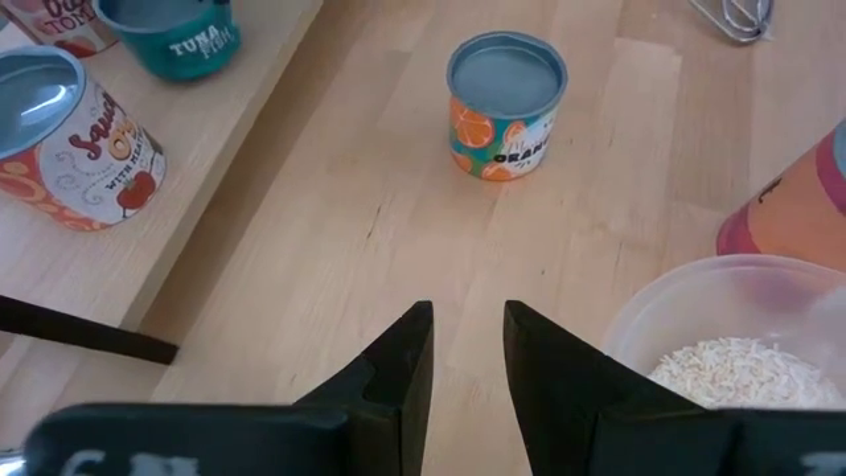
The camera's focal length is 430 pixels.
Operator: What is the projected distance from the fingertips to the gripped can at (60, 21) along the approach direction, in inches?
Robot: 6.9 inches
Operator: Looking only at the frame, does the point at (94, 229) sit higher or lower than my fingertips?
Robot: Higher
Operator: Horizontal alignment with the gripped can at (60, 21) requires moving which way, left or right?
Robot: Left
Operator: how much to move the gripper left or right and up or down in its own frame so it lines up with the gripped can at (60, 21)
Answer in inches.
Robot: Left 8.7 inches, then up 3.6 inches
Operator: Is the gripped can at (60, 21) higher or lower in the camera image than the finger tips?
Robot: Higher
